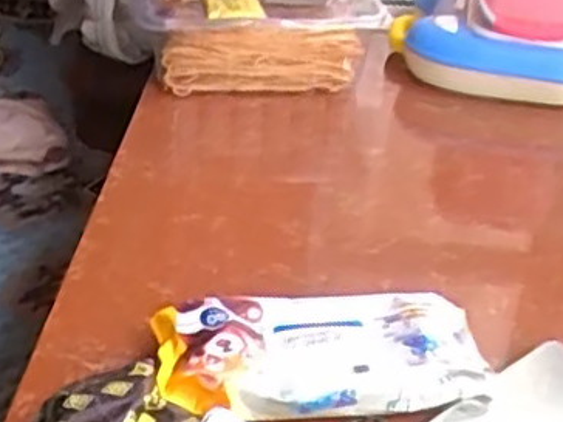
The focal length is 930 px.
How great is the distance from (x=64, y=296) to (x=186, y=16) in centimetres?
49.8

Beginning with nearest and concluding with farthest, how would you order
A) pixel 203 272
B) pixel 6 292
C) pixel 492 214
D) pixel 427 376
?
pixel 427 376, pixel 203 272, pixel 492 214, pixel 6 292

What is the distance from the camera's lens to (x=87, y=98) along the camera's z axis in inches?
76.28

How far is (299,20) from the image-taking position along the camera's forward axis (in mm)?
1232

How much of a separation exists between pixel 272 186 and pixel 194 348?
417 mm

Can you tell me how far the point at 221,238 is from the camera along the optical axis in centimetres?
103.4

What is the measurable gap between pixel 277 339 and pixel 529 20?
2.281 feet

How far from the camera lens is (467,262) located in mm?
1017

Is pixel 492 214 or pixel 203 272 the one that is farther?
pixel 492 214

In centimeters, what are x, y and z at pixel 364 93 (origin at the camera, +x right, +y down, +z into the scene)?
(13.1, -18.7, 148.6)

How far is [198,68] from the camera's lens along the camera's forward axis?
1.280 metres

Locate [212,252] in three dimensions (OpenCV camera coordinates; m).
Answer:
(-0.075, 0.045, 1.009)

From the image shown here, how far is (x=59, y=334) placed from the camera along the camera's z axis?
0.863 meters

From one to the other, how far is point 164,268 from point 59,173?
925 mm

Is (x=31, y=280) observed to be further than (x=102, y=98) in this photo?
No

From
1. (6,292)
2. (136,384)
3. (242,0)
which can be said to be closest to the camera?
(136,384)

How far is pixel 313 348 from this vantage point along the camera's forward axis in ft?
2.624

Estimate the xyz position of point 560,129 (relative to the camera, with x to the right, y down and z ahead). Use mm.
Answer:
(383, -113, 1302)

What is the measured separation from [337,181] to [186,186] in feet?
0.621

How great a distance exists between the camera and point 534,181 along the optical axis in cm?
118.9

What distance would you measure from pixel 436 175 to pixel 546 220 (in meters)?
0.141

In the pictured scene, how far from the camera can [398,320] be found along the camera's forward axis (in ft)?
2.737
